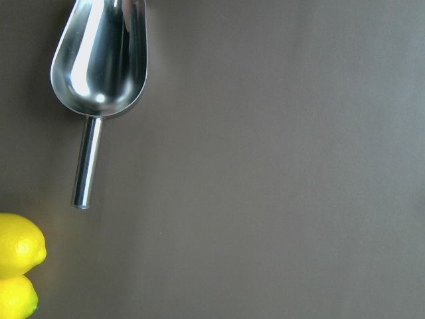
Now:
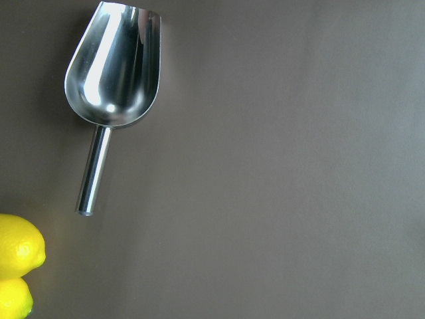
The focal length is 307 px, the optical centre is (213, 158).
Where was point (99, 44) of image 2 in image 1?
[83, 32]
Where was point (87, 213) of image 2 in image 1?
[84, 207]
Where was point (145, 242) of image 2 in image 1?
[145, 233]
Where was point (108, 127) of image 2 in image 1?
[98, 118]
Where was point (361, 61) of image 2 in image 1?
[357, 33]
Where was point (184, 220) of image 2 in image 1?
[183, 209]
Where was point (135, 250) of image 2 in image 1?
[137, 241]
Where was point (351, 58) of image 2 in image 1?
[346, 30]
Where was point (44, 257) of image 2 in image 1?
[45, 254]
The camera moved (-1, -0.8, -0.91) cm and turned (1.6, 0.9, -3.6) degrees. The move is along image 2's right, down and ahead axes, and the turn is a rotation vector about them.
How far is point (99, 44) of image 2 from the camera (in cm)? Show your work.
In image 1: (83, 32)
Lens distortion: small
Corrected for the turn = (83, 32) rotated by (-1.6, -0.9, 3.6) degrees = (87, 33)
Parallax in x = 87 - 99 = -12 px
Pixels from centre = 87 - 213 = -126 px
Depth = (focal length · move right - pixels from centre · move ahead) / parallax = (307 · (-1) - (-126) · (-0.91)) / (-12) = (-307 - 114.66) / (-12) = -421.66 / (-12) = 35.1 cm
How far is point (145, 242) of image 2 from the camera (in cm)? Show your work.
In image 1: (145, 233)
Lens distortion: small
Corrected for the turn = (145, 233) rotated by (-1.6, -0.9, 3.6) degrees = (135, 238)
Parallax in x = 135 - 145 = -10 px
Pixels from centre = 135 - 213 = -78 px
Depth = (focal length · move right - pixels from centre · move ahead) / parallax = (307 · (-1) - (-78) · (-0.91)) / (-10) = (-307 - 70.98) / (-10) = -377.98 / (-10) = 37.8 cm
